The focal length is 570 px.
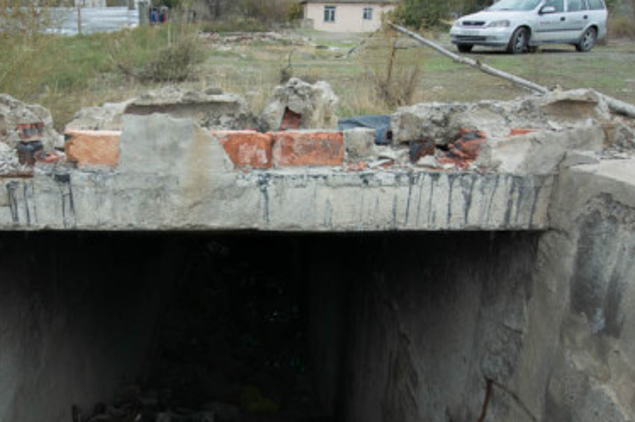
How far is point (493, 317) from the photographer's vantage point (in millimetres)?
3120

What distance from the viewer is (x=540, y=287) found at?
2.71m

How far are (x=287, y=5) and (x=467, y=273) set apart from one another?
3189 cm

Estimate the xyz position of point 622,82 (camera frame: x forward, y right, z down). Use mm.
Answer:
(7141, 3464, -1500)

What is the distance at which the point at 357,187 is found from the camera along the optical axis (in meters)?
2.47

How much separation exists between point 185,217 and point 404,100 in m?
3.75

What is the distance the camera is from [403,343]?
4.44 metres

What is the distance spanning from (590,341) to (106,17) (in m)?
17.9

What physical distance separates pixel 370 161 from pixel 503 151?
1.86ft

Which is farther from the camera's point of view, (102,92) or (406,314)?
(102,92)

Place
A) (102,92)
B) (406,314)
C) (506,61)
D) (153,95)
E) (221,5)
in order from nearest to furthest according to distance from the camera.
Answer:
(153,95) < (406,314) < (102,92) < (506,61) < (221,5)

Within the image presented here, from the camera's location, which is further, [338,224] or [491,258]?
[491,258]

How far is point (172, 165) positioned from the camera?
232cm

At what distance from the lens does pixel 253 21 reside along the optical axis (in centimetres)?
2898

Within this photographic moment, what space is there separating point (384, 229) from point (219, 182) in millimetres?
765

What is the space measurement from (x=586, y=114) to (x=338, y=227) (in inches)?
60.3

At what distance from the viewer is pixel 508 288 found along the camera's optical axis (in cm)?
298

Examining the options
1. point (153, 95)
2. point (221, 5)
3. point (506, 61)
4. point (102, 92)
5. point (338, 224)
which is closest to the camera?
point (338, 224)

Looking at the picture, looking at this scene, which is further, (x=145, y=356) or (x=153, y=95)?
(x=145, y=356)

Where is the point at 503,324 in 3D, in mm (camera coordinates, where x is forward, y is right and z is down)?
(3010, 911, 571)

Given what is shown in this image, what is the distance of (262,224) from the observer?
2.46m

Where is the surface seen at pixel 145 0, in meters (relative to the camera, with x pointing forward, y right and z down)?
(27.82, -8.81, -10.70)

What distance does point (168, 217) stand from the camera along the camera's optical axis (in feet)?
7.79
